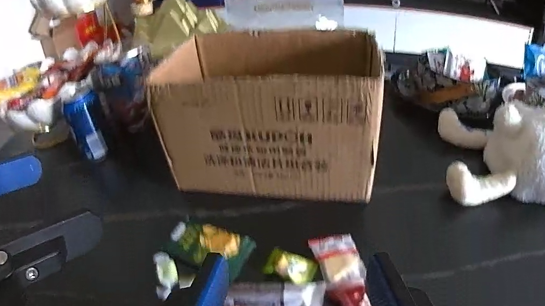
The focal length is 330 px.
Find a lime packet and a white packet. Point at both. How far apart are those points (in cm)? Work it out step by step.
Lime packet: pixel (290, 265), depth ≈ 29.8 cm
White packet: pixel (337, 256), depth ≈ 30.5 cm
Difference across the image ≈ 4.5 cm
Depth difference = 30.5 - 29.8 = 0.7 cm
Total distance = √(difference across the image² + depth difference²) = √(4.5² + 0.7²) = 4.6 cm
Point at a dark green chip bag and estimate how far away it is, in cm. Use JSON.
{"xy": [209, 240], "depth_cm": 32.3}
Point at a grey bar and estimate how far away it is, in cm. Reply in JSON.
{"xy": [277, 294], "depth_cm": 27.0}
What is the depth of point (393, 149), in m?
0.442
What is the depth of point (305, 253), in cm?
32.0
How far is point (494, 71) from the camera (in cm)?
47.9
